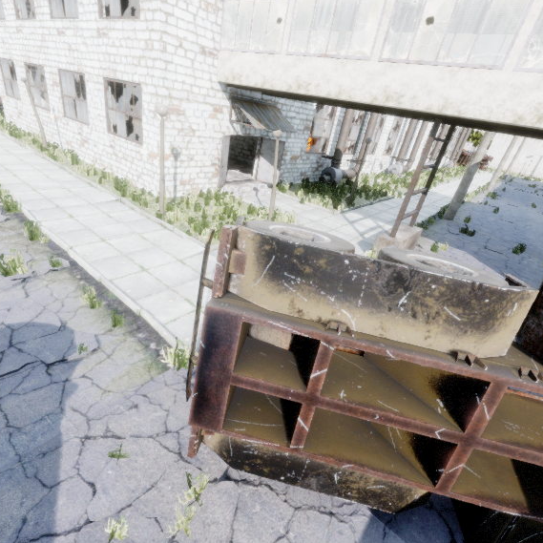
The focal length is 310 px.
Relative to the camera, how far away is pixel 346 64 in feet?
30.3

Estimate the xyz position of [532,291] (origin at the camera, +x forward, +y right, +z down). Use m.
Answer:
(2.80, 2.32, 0.18)

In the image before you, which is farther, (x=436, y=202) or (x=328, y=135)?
(x=436, y=202)

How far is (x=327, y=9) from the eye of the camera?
40.6ft

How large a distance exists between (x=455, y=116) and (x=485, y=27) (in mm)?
3995

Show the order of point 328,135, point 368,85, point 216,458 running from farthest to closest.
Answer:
point 328,135 → point 368,85 → point 216,458

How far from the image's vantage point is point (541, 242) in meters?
17.2

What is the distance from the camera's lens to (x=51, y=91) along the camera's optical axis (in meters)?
15.8

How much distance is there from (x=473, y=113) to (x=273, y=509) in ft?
30.5

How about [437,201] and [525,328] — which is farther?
[437,201]

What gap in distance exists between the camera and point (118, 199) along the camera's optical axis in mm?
11290

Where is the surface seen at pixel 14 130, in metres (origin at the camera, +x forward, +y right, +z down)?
(17.27, -14.83, -8.12)

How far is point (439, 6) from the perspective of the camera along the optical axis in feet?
33.9

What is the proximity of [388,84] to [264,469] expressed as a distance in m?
9.68

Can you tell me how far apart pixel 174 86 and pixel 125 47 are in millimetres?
2389

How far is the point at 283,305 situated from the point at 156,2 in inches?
459

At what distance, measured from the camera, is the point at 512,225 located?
1993 cm

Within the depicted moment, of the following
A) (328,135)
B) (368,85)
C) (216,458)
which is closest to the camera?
(216,458)

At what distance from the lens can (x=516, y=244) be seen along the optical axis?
1587 cm

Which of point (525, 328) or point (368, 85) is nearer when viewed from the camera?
point (525, 328)

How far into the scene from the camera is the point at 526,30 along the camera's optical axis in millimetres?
6895

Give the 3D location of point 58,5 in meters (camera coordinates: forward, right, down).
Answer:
(21.00, -14.73, -18.34)

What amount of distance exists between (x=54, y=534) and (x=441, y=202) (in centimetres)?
2578
